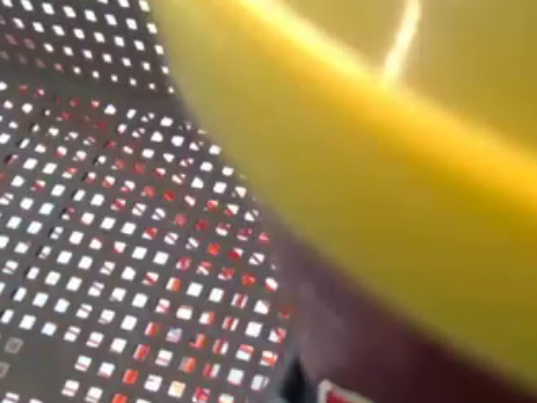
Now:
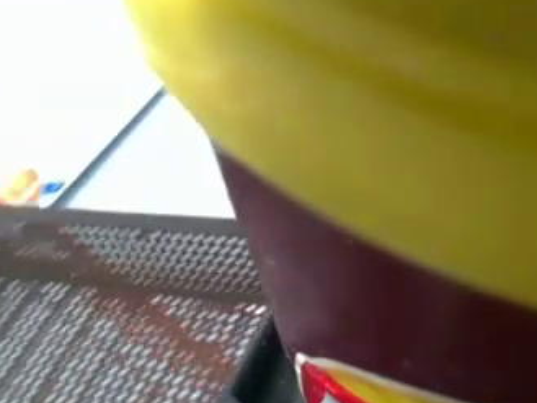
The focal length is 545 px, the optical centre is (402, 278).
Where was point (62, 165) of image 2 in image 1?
out of view
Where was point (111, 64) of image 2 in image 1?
out of view
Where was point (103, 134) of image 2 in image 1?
out of view
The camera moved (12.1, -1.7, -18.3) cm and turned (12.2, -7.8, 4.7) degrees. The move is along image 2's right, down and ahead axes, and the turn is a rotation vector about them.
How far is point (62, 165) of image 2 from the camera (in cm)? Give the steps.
Match in image 1: out of view, so can't triangulate
Estimated depth ≈ 154.2 cm
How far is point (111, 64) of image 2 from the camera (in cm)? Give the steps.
Match in image 1: out of view, so can't triangulate
Estimated depth ≈ 167.1 cm
